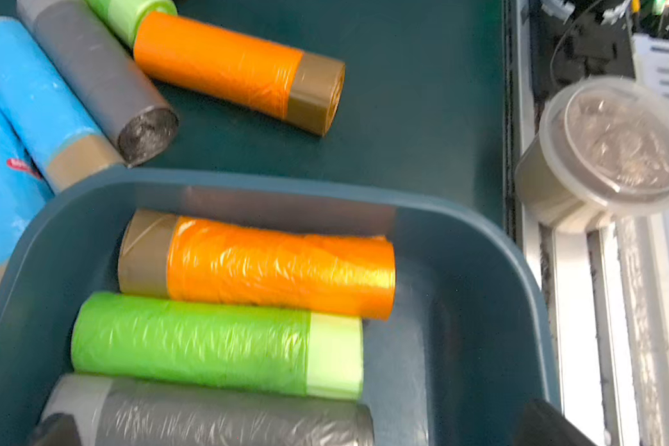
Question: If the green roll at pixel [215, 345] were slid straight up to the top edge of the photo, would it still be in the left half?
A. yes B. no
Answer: A

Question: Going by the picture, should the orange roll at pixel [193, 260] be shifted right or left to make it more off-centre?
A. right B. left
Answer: B

